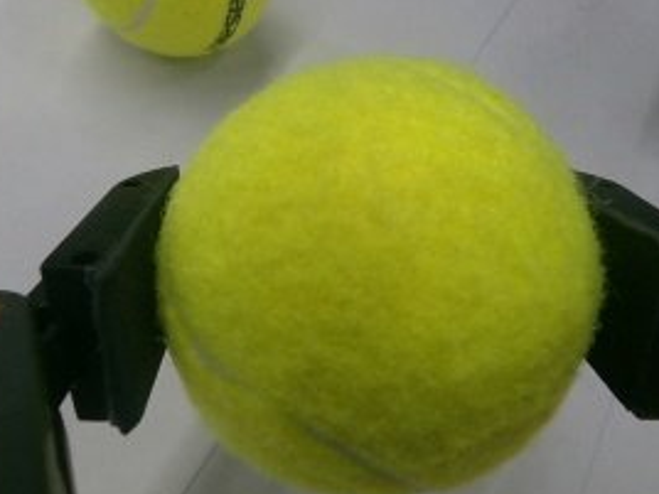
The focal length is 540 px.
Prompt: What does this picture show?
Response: A yellow-green tennis ball is held between the black jaws of my gripper, with another tennis ball partly visible behind it.

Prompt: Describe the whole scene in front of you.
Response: My black gripper jaws are on either side of a fuzzy yellow-green tennis ball that fills much of the view. A second tennis ball with dark lettering is partly visible at the top left. The surface below is pale grey with a few thin dark lines.

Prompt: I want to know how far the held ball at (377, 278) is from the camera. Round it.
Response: 2 inches

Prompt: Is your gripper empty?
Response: No, it isn't.

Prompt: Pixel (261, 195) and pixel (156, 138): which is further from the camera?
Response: pixel (156, 138)

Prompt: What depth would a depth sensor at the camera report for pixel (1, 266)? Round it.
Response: 6 inches

